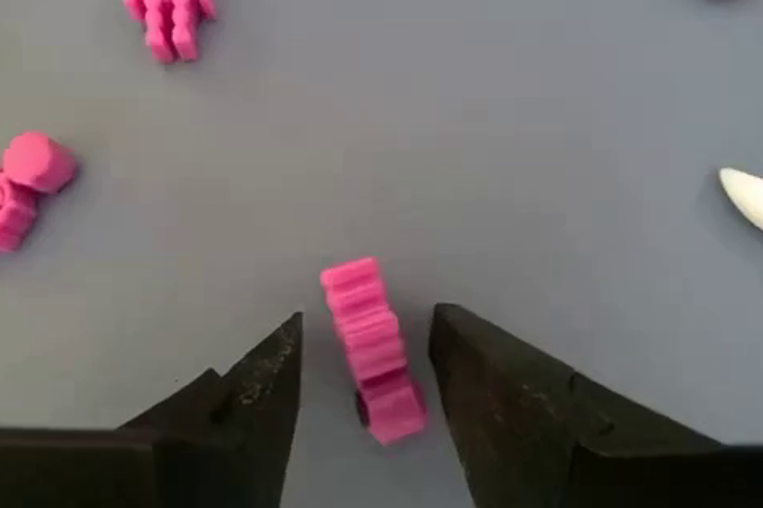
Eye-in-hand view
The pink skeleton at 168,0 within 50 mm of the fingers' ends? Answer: no
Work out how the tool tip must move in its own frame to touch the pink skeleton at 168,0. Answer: left by 42 mm; up by 65 mm; forward by 30 mm
